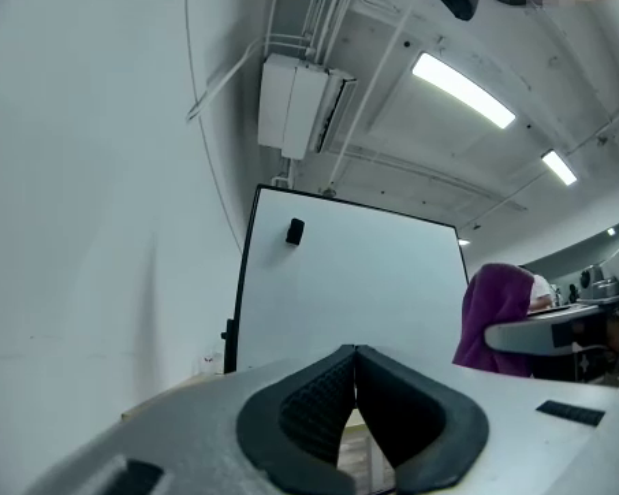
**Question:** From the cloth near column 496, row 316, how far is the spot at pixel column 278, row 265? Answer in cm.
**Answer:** A straight line from the cloth near column 496, row 316 to the spot at pixel column 278, row 265 would be 71 centimeters long.

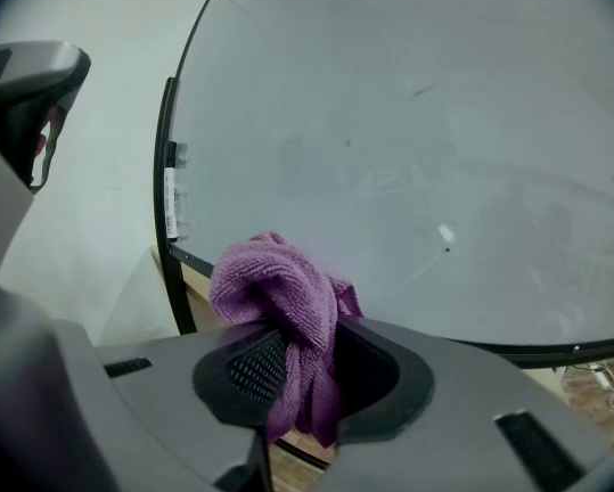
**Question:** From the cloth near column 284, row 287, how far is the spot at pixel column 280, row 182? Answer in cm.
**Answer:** A straight line from the cloth near column 284, row 287 to the spot at pixel column 280, row 182 would be 7 centimeters long.

